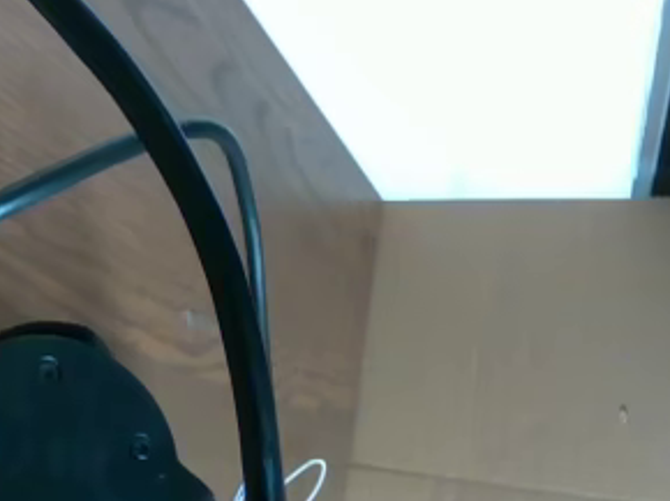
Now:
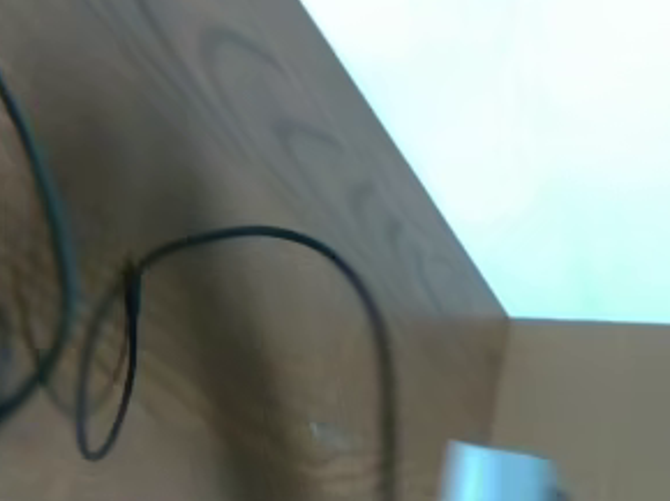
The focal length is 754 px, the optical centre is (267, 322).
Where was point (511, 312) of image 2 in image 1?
[384, 196]
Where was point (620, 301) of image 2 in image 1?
[486, 179]
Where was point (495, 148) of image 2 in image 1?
[359, 22]
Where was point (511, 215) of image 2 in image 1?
[379, 94]
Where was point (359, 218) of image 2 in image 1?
[222, 98]
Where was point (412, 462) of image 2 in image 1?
[292, 348]
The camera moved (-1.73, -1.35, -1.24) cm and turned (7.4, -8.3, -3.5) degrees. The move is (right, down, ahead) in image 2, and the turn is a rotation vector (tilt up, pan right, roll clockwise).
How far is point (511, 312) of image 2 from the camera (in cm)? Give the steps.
Same point in image 1: (384, 196)
Lens distortion: small
With the camera's turn undone = (384, 196) rotated by (-7.4, 8.3, 3.5) degrees = (502, 303)
Shift in x = 502 - 511 = -9 px, too small to triangulate
Estimated depth ≈ 111.9 cm
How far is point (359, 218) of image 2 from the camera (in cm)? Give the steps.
Same point in image 1: (222, 98)
Lens distortion: small
With the camera's turn undone = (222, 98) rotated by (-7.4, 8.3, 3.5) degrees = (342, 201)
Shift in x = 342 - 359 = -17 px
Pixels from centre = 342 - 267 = 75 px
Depth = (focal length × move right - pixels from centre × move ahead) / shift = (754 × (-1.73) - 75 × (-1.24)) / (-17) = (-1304.42 - (-93)) / (-17) = -1211.42 / (-17) = 71.3 cm
